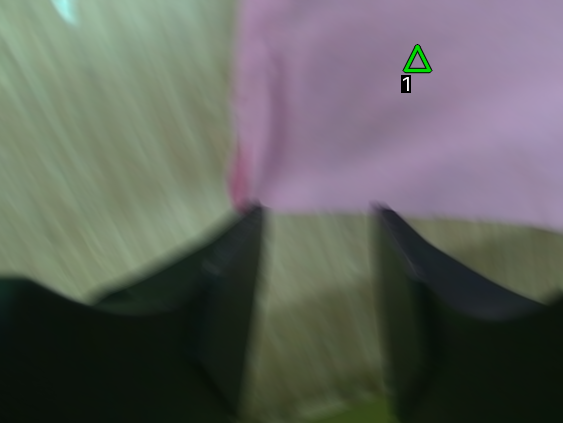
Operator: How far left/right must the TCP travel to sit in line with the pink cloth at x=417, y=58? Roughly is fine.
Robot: I'd say 4 cm right.
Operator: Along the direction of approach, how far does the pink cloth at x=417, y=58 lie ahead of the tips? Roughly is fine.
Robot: 8 cm ahead.
